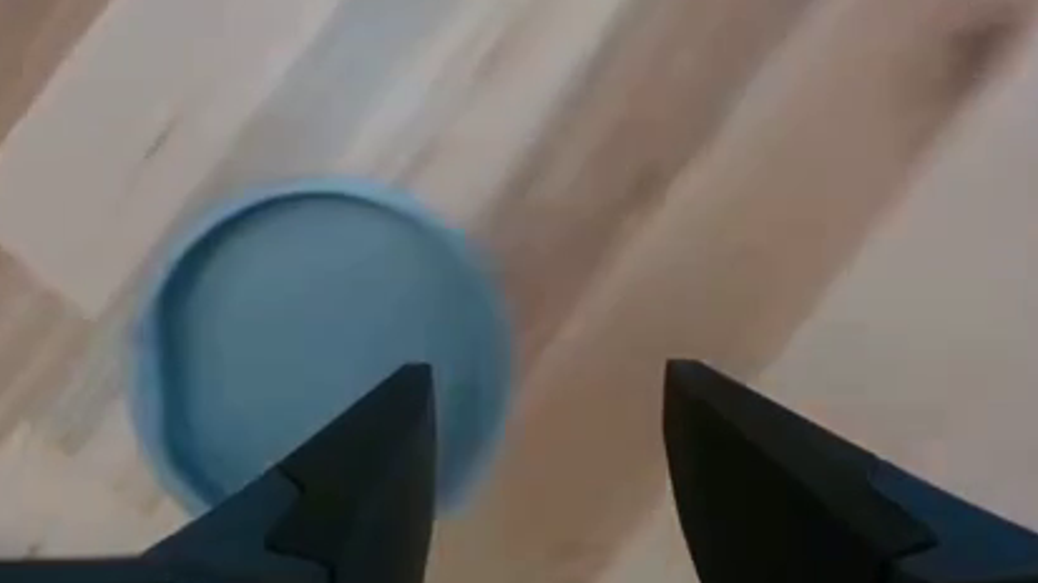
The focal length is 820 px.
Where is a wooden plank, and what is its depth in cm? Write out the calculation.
Pixel: (707, 290)
Edge pixels: (718, 134), (859, 243)
Size in pixels = √((859 - 718)² + (243 - 134)²) = 178 px
Actual size ≈ 4.2 cm
Distance from the camera = focal length × actual size / size in pixels = 820 × 4.2 / 178 = 19.3 cm
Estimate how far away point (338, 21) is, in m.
0.190
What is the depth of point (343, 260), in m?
0.192
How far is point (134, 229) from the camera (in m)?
0.193
